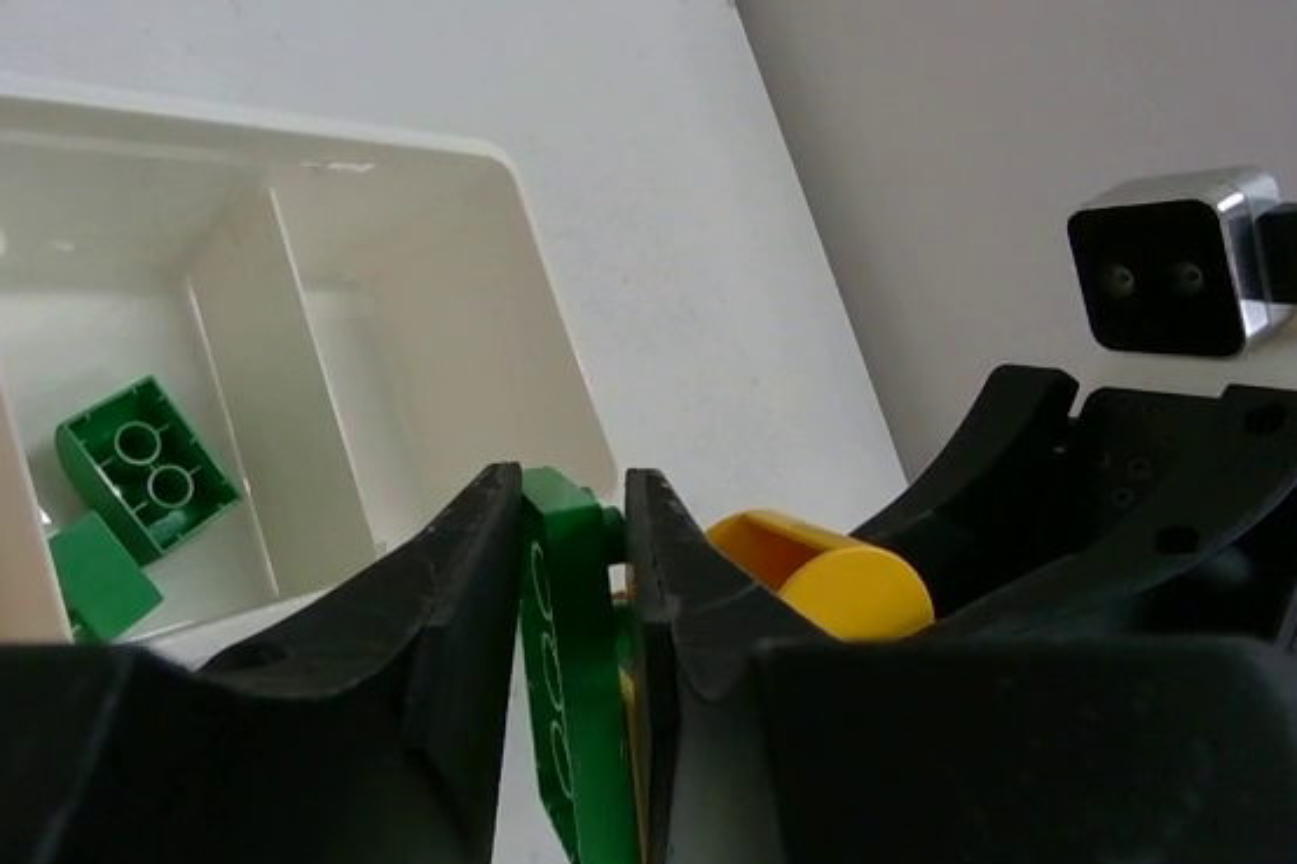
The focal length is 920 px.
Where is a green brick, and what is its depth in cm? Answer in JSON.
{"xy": [111, 595], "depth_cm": 24.2}
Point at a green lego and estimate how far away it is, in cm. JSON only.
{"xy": [132, 455], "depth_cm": 27.6}
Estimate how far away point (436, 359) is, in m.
0.365
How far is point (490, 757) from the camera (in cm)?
12.5
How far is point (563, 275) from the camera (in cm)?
49.0
